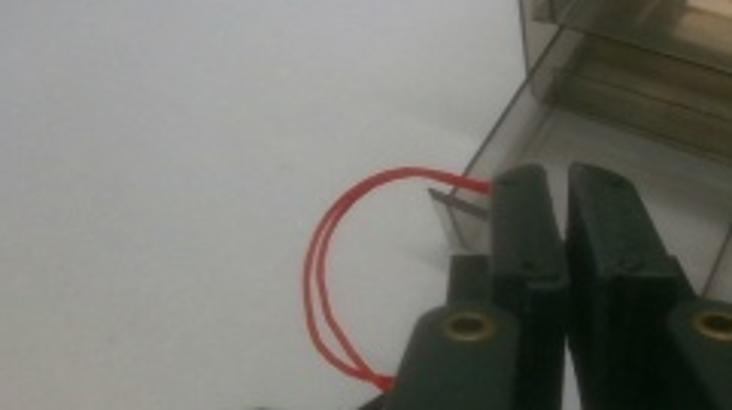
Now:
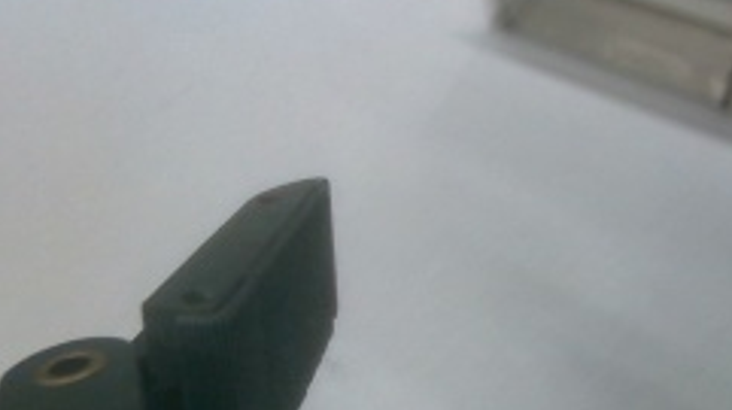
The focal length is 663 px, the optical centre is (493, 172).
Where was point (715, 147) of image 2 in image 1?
hidden
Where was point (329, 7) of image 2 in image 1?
[282, 222]
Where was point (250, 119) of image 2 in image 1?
[199, 361]
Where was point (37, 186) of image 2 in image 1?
out of view
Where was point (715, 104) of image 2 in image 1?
hidden
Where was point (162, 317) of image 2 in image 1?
on the gripper
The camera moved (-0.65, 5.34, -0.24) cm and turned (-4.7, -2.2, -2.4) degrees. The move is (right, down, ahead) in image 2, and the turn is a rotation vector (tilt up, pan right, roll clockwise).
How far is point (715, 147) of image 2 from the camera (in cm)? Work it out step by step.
Match in image 1: hidden, so can't triangulate
Depth by eye ≈ 18.1 cm
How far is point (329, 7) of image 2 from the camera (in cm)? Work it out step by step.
Match in image 1: (282, 222)
Lens distortion: small
Without the rotation = (282, 222) rotated by (4.7, 2.2, 2.4) degrees = (309, 159)
Disparity in y = 159 − 7 = 152 px
Pixels from centre = 159 − 172 = -13 px
Depth = (focal length × move down − pixels from centre × move ahead) / disparity = (663 × 5.34 − (-13) × (-0.24)) / 152 = (3540.42 − 3.12) / 152 = 3537.3 / 152 = 23.3 cm
